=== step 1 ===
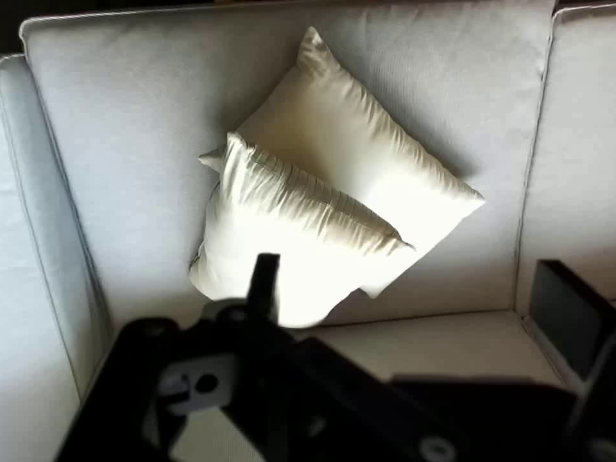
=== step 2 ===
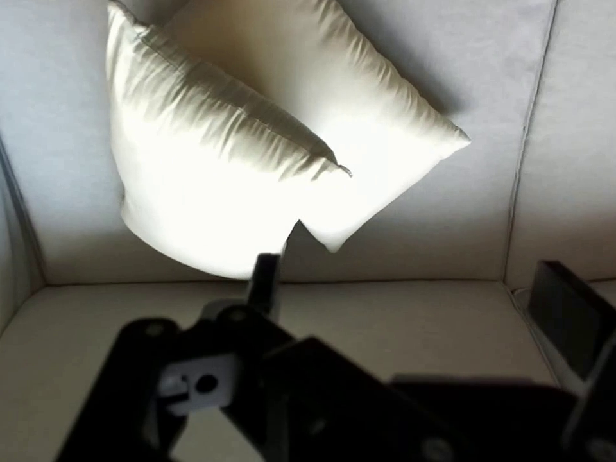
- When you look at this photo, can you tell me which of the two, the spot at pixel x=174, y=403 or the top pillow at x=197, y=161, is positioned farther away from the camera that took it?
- The top pillow at x=197, y=161.
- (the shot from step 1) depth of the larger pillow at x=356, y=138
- 708 mm.
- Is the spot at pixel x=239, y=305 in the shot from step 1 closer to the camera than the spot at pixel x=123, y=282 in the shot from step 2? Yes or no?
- Yes.
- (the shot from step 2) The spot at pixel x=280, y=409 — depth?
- 96 mm.
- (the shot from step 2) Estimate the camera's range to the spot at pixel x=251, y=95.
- 486 mm.
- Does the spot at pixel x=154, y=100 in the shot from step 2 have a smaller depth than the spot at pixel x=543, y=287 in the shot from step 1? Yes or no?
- No.
